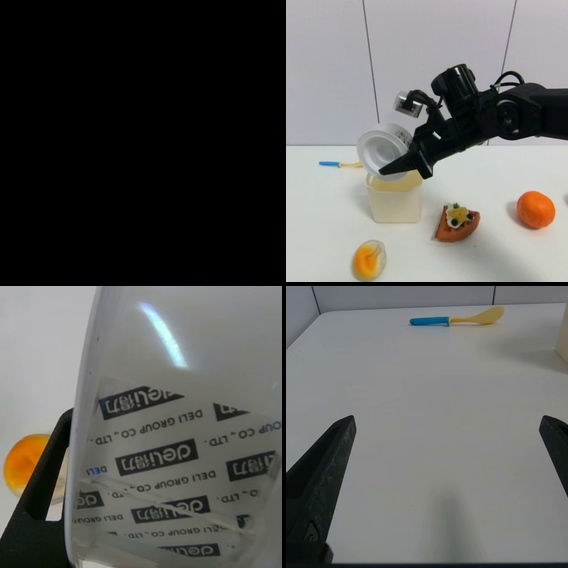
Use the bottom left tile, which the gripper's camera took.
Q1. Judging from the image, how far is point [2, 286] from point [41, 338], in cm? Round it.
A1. 10cm

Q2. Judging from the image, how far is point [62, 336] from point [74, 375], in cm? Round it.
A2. 5cm

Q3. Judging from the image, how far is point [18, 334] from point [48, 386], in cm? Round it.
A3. 8cm

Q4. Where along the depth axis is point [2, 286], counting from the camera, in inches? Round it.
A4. 15in

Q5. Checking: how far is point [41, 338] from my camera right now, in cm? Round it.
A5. 35cm

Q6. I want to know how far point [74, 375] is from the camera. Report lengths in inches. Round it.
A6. 13in

